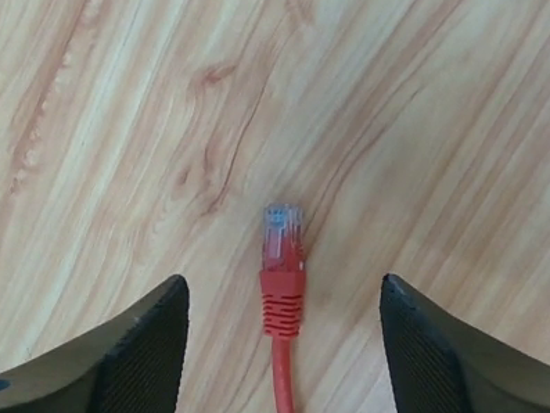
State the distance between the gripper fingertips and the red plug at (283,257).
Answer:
approximately 2.6 centimeters
